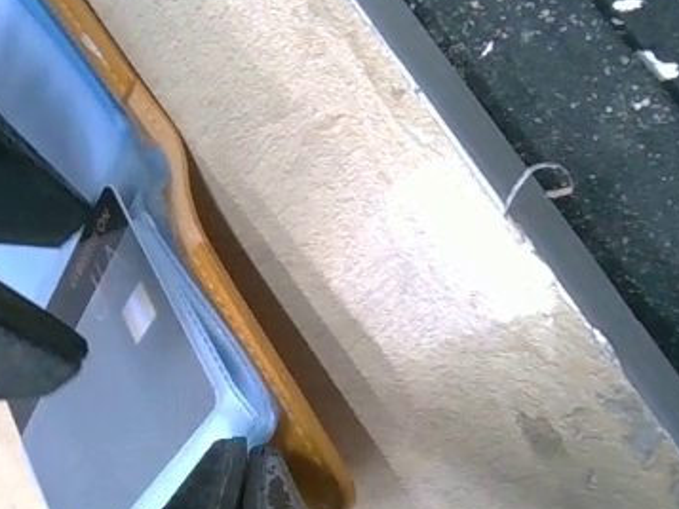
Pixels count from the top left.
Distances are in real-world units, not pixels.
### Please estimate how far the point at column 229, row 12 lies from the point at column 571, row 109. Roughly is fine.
Roughly 66 millimeters

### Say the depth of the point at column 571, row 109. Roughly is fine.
Roughly 142 millimeters

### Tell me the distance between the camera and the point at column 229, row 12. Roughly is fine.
Roughly 160 millimeters

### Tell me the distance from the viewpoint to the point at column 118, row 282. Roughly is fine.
Roughly 171 millimeters

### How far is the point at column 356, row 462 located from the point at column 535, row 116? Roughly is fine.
Roughly 73 millimeters

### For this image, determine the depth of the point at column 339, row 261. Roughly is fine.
Roughly 154 millimeters

